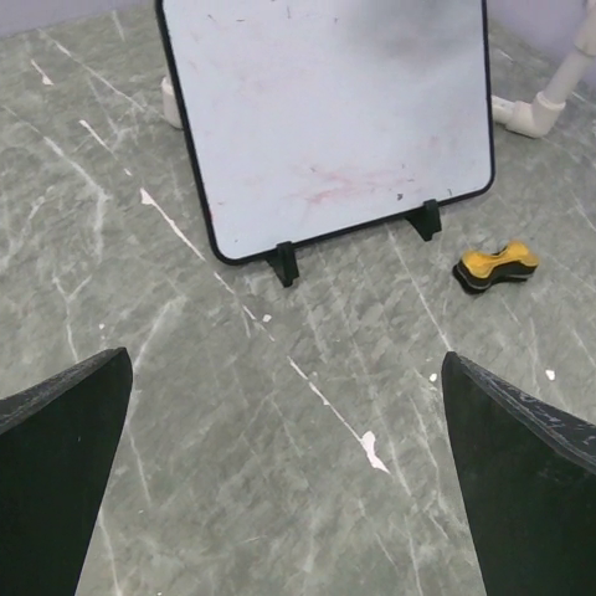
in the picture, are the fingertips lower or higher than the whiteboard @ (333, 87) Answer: lower
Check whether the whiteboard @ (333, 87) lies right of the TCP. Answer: yes
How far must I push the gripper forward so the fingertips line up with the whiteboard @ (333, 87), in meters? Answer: 0.333
